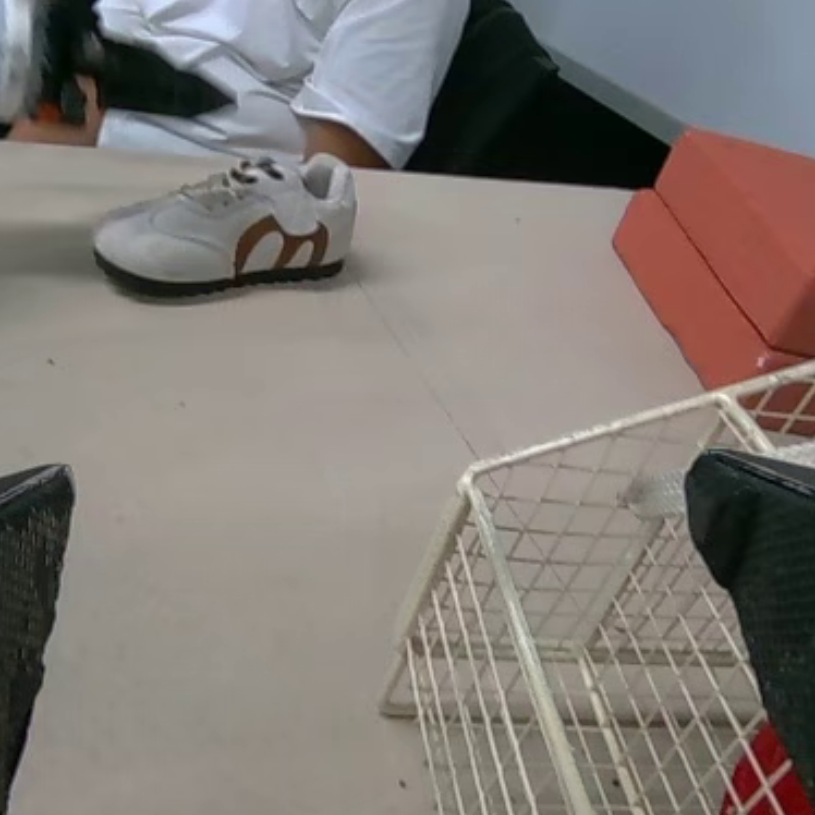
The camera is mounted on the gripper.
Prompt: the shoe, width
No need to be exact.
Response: Approximately 60 mm.

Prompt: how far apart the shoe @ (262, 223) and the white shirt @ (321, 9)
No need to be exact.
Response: I'd say 473 mm.

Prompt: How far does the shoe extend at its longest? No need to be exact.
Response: My estimate is 147 mm.

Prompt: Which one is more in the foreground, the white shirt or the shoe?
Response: I'd say the shoe.

